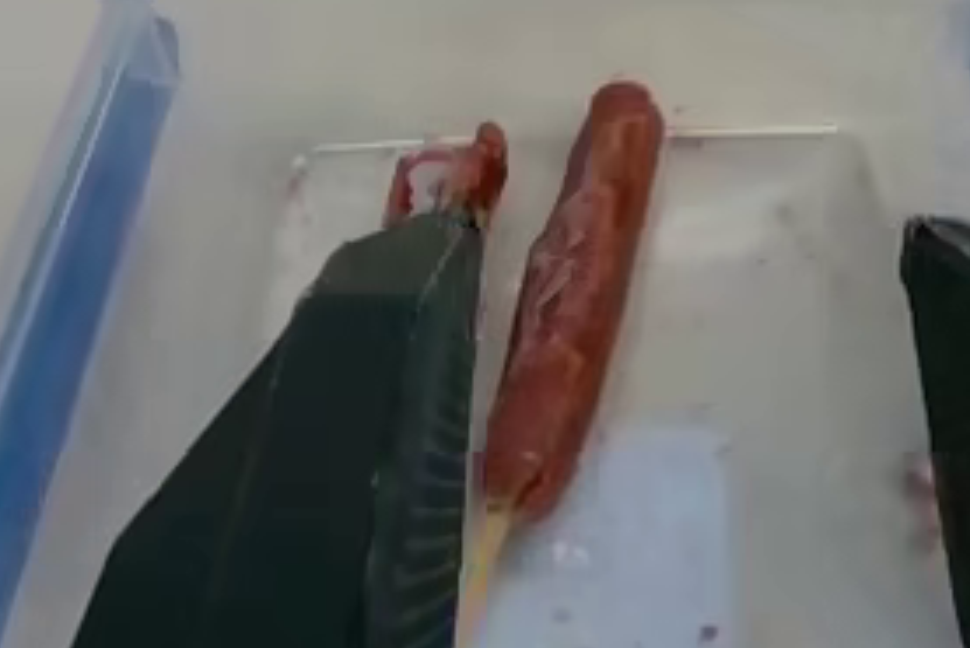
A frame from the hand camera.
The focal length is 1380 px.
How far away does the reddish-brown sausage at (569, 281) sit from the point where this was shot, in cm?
Roughly 22.4 cm
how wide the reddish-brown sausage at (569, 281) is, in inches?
Roughly 0.7 in
